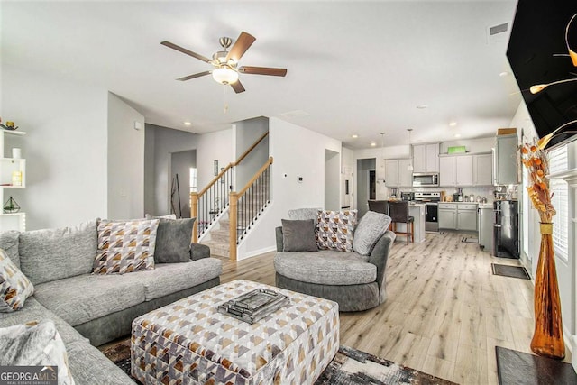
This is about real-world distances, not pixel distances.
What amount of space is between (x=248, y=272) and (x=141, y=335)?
2.41 meters

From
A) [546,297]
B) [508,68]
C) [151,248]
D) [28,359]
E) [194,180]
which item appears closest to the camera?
[28,359]

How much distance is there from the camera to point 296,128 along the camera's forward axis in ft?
20.2

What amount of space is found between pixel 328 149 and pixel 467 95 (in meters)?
3.76

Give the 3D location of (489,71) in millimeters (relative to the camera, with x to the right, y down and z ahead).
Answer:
(2448, -1468, 3322)

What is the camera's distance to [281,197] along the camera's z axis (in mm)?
5750

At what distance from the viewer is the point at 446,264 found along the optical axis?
4.45 metres

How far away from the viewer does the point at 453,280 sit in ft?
11.9

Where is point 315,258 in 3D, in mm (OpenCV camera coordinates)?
(291, 696, 2893)

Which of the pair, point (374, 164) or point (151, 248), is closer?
point (151, 248)

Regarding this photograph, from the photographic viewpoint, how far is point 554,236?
2471mm

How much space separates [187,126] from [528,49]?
6004 millimetres

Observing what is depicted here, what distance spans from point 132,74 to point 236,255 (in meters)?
3.10

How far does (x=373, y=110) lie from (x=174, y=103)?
3.47 metres

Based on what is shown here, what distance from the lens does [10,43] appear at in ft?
9.07

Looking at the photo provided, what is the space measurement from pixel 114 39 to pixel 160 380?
2.92 metres

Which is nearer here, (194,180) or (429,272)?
(429,272)

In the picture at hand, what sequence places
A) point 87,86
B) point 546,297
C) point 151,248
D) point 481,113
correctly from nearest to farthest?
point 546,297 → point 151,248 → point 87,86 → point 481,113

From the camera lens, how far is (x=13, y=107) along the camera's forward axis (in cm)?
327

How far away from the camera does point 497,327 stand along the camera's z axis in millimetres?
2396

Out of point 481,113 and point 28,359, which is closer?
point 28,359

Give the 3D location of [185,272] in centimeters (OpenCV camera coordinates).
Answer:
(-97, 75, 256)

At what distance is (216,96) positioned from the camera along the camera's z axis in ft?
13.9
